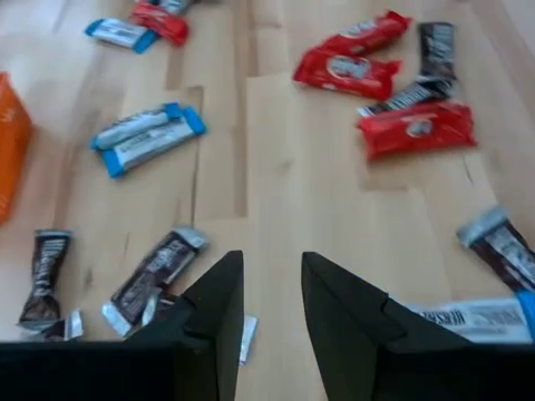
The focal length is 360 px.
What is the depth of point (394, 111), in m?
0.281
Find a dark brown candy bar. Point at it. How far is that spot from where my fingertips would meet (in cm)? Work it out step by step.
Where the fingertips would meet: pixel (274, 267), depth: about 11.0 cm
Dark brown candy bar: pixel (40, 315), depth: about 26.3 cm
Forward = object depth - fingertip depth = 26.3 - 11.0 = 15.3 cm
Right of the fingertips: about -15.7 cm
Down from the fingertips: about 6.3 cm
Total distance = sqrt(forward^2 + right^2 + down^2) = sqrt(15.3^2 + (-15.7)^2 + 6.3^2) = 22.8 cm
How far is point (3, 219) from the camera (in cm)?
32.9
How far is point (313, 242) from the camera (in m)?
0.263
